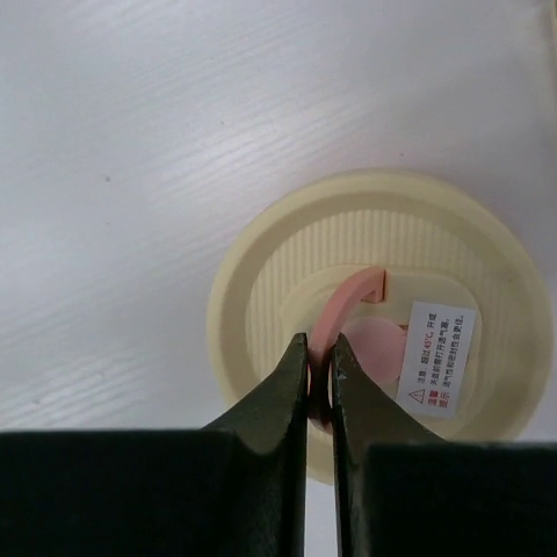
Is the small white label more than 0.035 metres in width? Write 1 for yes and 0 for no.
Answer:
0
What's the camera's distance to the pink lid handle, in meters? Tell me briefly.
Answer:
The pink lid handle appears at a camera distance of 0.144 metres.
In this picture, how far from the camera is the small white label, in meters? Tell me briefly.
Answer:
From the lens, the small white label is about 0.153 metres away.
